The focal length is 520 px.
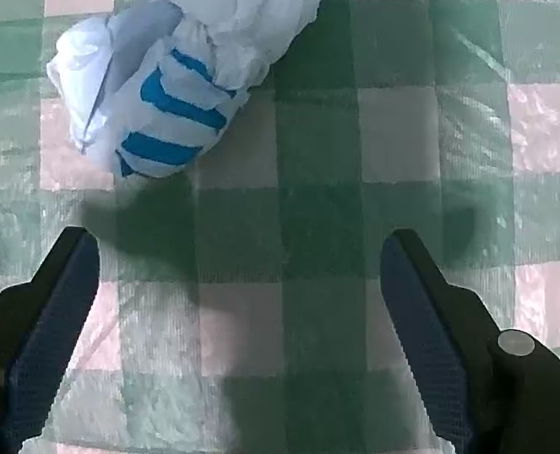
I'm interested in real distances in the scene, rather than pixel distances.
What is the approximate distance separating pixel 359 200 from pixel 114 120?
90mm

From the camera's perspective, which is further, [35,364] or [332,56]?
[332,56]

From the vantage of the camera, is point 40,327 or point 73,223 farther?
point 73,223

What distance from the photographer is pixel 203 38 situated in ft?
0.45

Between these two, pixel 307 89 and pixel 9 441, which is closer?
pixel 9 441

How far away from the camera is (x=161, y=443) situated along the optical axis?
0.612 ft

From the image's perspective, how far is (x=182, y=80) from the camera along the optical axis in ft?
0.45

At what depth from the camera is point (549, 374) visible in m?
0.07

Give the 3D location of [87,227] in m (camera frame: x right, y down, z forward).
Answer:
(-0.071, 0.002, 0.184)

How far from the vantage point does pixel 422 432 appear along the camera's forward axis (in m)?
0.18

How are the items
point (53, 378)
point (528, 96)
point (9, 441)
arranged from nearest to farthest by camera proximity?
1. point (9, 441)
2. point (53, 378)
3. point (528, 96)

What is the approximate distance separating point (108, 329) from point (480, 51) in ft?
0.57

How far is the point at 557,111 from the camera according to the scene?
0.588 feet

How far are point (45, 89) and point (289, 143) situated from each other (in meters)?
0.10

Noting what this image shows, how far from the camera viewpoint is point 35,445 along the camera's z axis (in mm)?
185

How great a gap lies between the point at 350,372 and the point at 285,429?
0.03 m

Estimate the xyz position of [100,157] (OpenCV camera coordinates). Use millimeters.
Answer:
(-52, -19, 144)

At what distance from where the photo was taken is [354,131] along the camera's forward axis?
183mm

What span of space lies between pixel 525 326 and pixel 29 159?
20.1cm

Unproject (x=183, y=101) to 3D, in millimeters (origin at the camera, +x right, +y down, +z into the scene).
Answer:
(-27, -35, 140)

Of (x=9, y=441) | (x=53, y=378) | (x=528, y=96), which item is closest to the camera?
(x=9, y=441)

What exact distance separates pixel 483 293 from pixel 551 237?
0.03m

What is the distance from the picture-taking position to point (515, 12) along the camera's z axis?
175 millimetres
